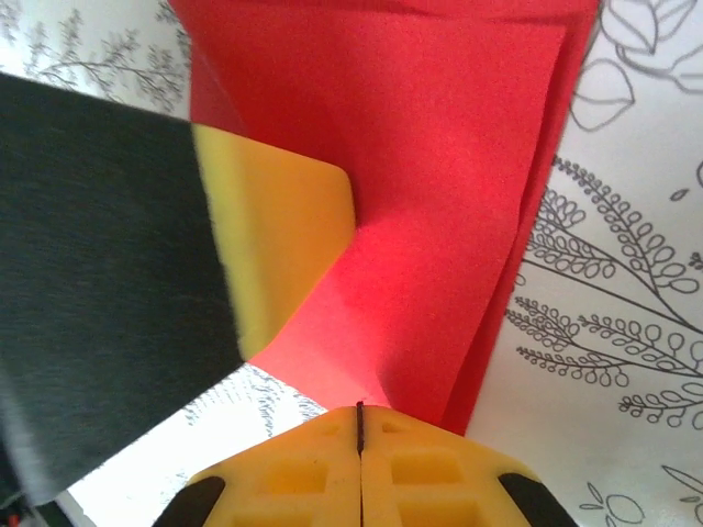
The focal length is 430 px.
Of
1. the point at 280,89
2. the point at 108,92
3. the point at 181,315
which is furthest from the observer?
the point at 108,92

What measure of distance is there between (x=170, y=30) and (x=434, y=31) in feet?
0.26

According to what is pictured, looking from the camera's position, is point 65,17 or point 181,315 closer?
point 181,315

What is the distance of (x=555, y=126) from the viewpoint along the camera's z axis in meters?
0.07

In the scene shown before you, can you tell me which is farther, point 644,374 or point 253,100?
point 253,100

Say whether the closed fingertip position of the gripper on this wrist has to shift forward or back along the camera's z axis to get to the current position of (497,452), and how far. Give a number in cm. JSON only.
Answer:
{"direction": "back", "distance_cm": 2.5}

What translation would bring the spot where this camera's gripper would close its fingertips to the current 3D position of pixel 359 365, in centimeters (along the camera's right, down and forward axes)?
(0.0, -1.1, 1.1)

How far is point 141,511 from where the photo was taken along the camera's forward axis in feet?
0.68

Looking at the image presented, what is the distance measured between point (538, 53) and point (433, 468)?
0.07 metres

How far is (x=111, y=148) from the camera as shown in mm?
52

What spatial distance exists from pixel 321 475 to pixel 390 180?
0.182 ft

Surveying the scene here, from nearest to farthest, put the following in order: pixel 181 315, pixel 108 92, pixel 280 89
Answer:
pixel 181 315 → pixel 280 89 → pixel 108 92

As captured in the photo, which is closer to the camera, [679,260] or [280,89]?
[679,260]

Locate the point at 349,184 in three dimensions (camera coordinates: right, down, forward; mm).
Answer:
(-1, -16, 90)

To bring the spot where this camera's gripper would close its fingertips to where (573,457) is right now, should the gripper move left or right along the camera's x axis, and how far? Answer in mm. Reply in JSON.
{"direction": "right", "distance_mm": 40}

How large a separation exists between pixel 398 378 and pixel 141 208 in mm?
66

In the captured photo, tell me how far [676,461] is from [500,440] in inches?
1.16

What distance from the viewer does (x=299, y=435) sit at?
76 millimetres

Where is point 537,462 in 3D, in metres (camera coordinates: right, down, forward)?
(0.036, 0.040, 0.084)

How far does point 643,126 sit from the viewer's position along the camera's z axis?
2.45 inches

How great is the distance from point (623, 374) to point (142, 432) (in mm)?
77

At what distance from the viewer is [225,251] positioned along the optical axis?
6.1 cm

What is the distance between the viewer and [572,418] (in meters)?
0.08

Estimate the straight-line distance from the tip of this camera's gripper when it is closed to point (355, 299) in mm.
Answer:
28

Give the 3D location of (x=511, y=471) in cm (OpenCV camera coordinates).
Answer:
(2.3, 3.1, 6.3)

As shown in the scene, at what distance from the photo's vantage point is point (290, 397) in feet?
0.40

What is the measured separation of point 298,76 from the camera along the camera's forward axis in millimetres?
91
